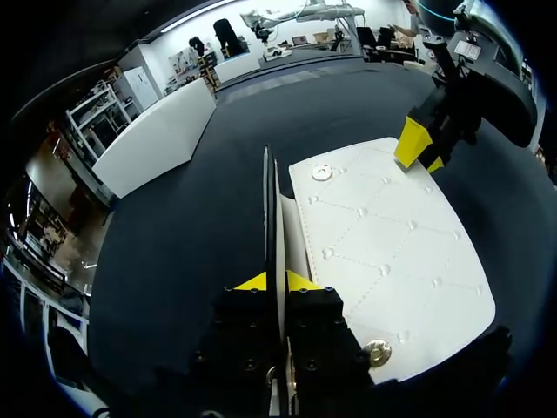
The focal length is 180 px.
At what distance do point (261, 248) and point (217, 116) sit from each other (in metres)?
0.54

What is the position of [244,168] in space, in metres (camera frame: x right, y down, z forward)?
(-0.058, -0.067, 0.306)

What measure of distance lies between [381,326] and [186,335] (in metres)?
0.20

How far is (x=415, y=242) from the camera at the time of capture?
11.2 cm

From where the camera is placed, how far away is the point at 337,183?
0.17 meters

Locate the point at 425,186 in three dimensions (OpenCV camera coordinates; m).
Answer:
(0.133, -0.019, 0.127)

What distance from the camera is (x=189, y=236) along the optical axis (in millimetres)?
244

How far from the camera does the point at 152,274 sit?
0.716 ft

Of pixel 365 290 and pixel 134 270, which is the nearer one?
pixel 365 290

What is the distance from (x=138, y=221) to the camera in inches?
12.30

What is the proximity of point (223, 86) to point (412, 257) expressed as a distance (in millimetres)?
1309

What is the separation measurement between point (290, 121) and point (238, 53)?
505.4 cm

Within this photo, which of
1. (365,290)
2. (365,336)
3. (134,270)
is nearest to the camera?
(365,336)

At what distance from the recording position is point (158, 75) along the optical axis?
3.54m

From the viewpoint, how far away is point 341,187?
165 millimetres

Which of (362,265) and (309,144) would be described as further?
(309,144)

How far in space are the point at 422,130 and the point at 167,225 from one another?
0.37 metres

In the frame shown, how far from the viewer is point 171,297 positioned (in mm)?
189

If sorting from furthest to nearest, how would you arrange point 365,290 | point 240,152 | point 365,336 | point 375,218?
1. point 240,152
2. point 375,218
3. point 365,290
4. point 365,336

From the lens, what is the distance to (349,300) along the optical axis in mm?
112

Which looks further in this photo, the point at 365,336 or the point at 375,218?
the point at 375,218

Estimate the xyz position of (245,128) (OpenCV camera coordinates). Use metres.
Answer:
(-0.077, -0.190, 0.410)

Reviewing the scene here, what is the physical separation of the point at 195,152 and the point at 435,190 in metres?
0.47
